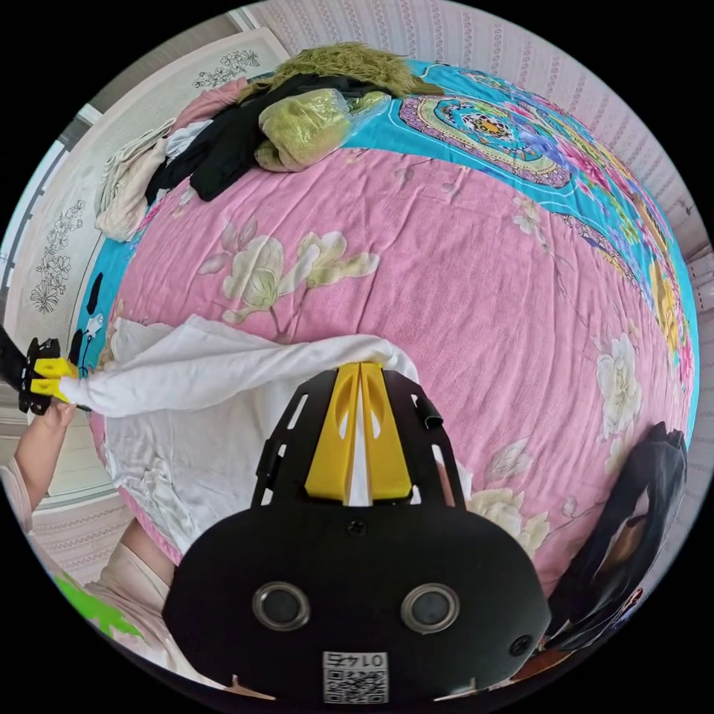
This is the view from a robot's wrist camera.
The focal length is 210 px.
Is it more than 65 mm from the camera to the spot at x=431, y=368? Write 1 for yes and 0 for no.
1
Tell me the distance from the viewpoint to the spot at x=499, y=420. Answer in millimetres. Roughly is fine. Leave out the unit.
150
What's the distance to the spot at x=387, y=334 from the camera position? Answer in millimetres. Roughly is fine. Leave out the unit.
169
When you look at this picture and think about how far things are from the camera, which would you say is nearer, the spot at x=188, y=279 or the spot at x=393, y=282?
spot at x=393, y=282
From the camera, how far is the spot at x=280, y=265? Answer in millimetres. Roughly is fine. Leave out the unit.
188
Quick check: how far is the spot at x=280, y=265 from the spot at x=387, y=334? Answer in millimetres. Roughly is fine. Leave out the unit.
128
